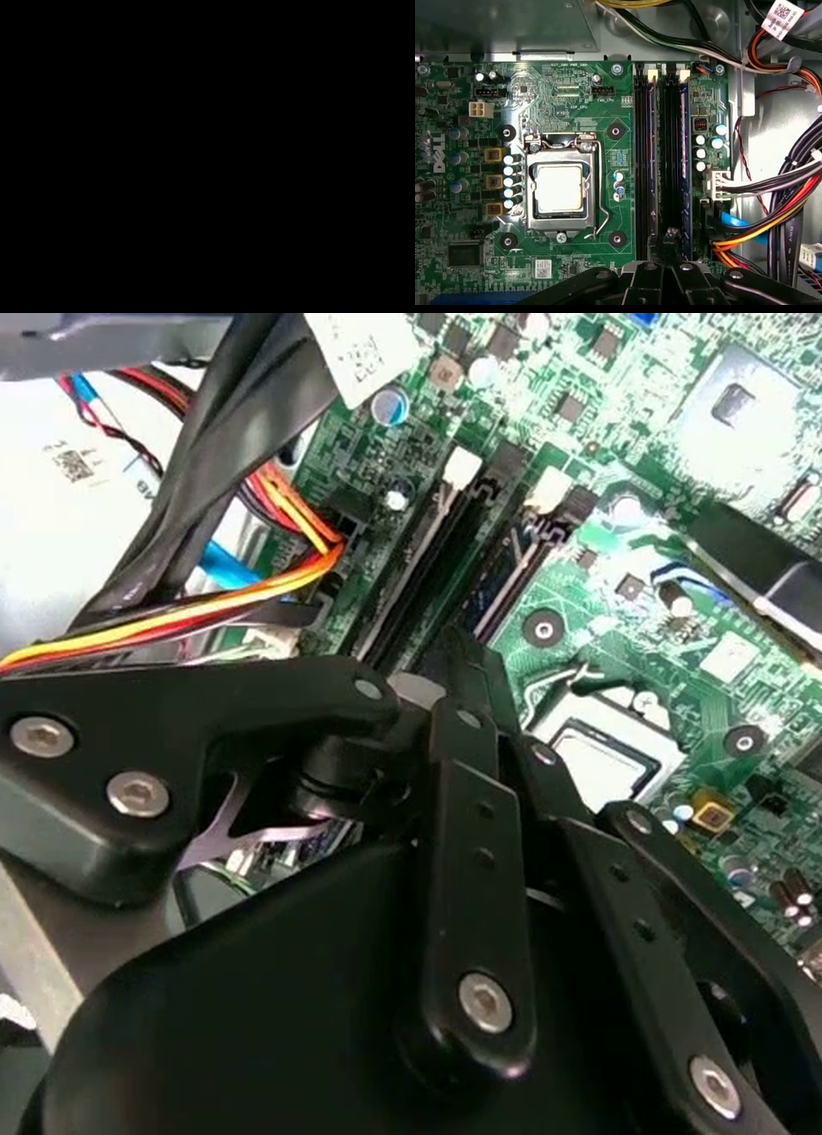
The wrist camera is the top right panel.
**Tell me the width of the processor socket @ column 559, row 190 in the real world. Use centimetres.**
3.1 centimetres

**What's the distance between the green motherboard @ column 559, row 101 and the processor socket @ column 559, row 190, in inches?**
2.4 inches

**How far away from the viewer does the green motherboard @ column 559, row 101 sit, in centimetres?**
20.0 centimetres

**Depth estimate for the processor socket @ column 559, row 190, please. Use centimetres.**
19.4 centimetres

